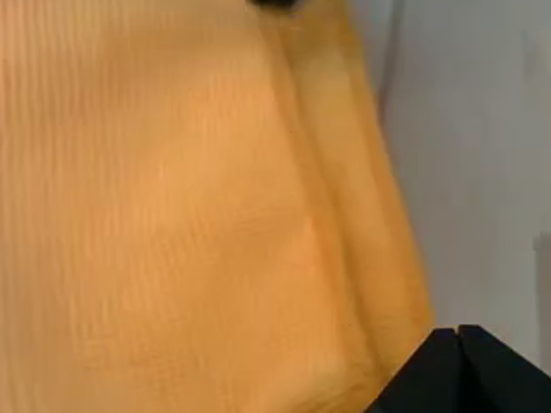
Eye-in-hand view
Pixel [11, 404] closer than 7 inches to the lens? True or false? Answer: True
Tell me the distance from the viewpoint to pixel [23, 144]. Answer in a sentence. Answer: Pixel [23, 144] appears at a camera distance of 6.2 inches.
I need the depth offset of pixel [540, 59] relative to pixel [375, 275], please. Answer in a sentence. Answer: Seen from the camera, pixel [540, 59] lies further off than pixel [375, 275] by about 2.1 inches.
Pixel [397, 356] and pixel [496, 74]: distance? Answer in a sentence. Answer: The 3D distance between pixel [397, 356] and pixel [496, 74] comes to 4.1 inches.
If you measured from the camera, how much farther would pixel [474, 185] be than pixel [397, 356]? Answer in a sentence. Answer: The depth of pixel [474, 185] exceeds that of pixel [397, 356] by 1.5 inches.
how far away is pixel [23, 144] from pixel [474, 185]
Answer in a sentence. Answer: Taking depth into account, pixel [474, 185] and pixel [23, 144] are 4.4 inches apart.
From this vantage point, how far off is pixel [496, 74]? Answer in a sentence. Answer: In camera coordinates, pixel [496, 74] has a depth of 7.0 inches.
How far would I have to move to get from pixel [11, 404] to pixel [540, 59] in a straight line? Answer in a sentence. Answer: Pixel [11, 404] and pixel [540, 59] are 6.6 inches apart.
